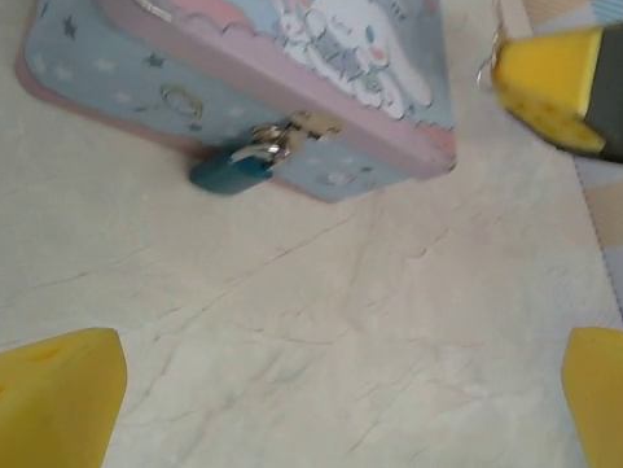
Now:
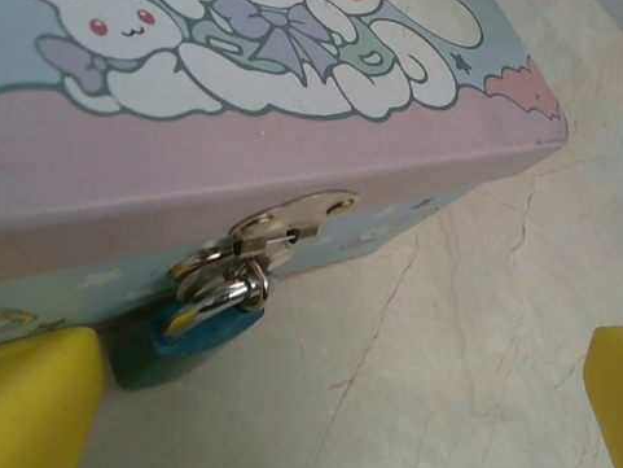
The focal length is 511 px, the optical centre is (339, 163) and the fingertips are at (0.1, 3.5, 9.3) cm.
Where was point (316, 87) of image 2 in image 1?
[345, 81]
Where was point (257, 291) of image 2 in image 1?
[279, 154]
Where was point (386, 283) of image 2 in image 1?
[326, 222]
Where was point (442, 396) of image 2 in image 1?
[330, 293]
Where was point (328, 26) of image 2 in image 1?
[360, 62]
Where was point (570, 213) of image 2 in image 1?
[463, 264]
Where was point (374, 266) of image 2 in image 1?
[324, 209]
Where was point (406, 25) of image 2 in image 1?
[394, 79]
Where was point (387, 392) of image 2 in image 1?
[302, 270]
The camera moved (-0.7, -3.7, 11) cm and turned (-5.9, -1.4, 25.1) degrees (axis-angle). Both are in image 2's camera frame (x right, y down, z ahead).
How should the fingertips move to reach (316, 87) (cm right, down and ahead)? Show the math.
Same point in image 1: (345, 81)
Lens distortion: small
With the camera's turn undone = (345, 81) rotated by (5.9, 1.4, -25.1) degrees = (310, 30)
Disparity in y = 30 − 87 = -57 px
Pixels from centre = 30 − 163 = -133 px
Depth = (focal length × move down − pixels from centre × move ahead) / disparity = (511 × (-3.7) − (-133) × 11) / (-57) = (-1890.7 − (-1463)) / (-57) = -427.7 / (-57) = 7.5 cm
Right of the camera = (x − centre x) × depth / focal length = (316 − 339) × 7.5 / 511 = -0.3 cm
Down from the camera = (y − centre y) × depth / focal length = (87 − 163) × 7.5 / 511 = -1.1 cm
Offset = (right, down, depth) − fingertips = (-0.3, -1.1, 7.5) − (0.1, 3.5, 9.3) = (-0.4, -4.6, -1.8) cm
Between the fingers? no
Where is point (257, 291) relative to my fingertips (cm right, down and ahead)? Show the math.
Same point in image 1: (279, 154)
Lens distortion: small
With the camera's turn undone = (279, 154) rotated by (5.9, 1.4, -25.1) degrees = (281, 127)
Disparity in y = 127 − 291 = -164 px
Pixels from centre = 127 − 163 = -36 px
Depth = (focal length × move down − pixels from centre × move ahead) / disparity = (511 × (-3.7) − (-36) × 11) / (-164) = (-1890.7 − (-396)) / (-164) = -1494.7 / (-164) = 9.1 cm
Right of the camera = (x − centre x) × depth / focal length = (257 − 339) × 9.1 / 511 = -1.5 cm
Down from the camera = (y − centre y) × depth / focal length = (291 − 163) × 9.1 / 511 = 2.3 cm
Offset = (right, down, depth) − fingertips = (-1.5, 2.3, 9.1) − (0.1, 3.5, 9.3) = (-1.6, -1.2, -0.2) cm
Between the fingers? maybe
